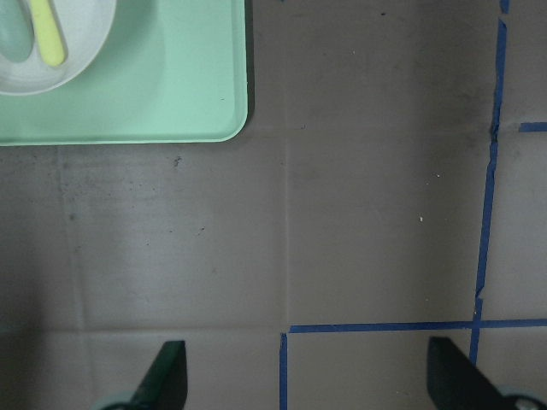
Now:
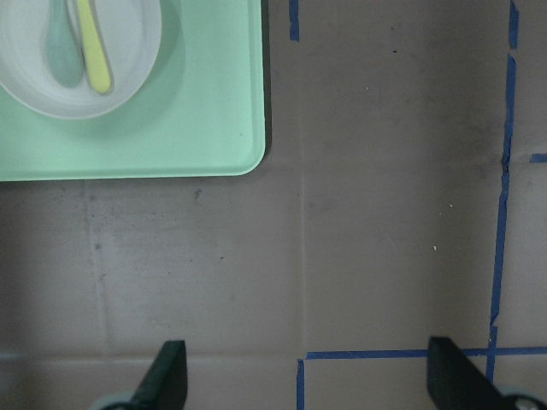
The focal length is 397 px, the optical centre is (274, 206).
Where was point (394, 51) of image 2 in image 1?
[382, 13]
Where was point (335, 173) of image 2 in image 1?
[320, 141]
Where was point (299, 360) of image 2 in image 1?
[282, 334]
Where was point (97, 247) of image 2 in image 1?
[72, 218]
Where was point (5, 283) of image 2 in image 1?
out of view
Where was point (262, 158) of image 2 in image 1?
[245, 124]
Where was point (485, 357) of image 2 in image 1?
[469, 330]
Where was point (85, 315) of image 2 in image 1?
[60, 289]
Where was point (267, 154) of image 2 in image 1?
[250, 120]
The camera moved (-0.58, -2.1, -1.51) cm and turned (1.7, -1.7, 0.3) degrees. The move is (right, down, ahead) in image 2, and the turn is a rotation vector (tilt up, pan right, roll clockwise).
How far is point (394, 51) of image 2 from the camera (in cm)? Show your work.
In image 1: (382, 13)
Lens distortion: small
With the camera's turn undone = (382, 13) rotated by (-1.7, 1.7, -0.3) degrees = (392, 25)
Disparity in y = 25 − 51 = -26 px
Pixels from centre = 25 − 206 = -181 px
Depth = (focal length × move down − pixels from centre × move ahead) ÷ disparity = (397 × (-2.1) − (-181) × (-1.51)) ÷ (-26) = (-833.7 − 273.31) ÷ (-26) = -1107.01 ÷ (-26) = 42.6 cm
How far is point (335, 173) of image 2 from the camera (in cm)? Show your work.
In image 1: (320, 141)
Lens distortion: small
With the camera's turn undone = (320, 141) rotated by (-1.7, 1.7, -0.3) degrees = (331, 153)
Disparity in y = 153 − 173 = -20 px
Pixels from centre = 153 − 206 = -53 px
Depth = (focal length × move down − pixels from centre × move ahead) ÷ disparity = (397 × (-2.1) − (-53) × (-1.51)) ÷ (-20) = (-833.7 − 80.03) ÷ (-20) = -913.73 ÷ (-20) = 45.7 cm
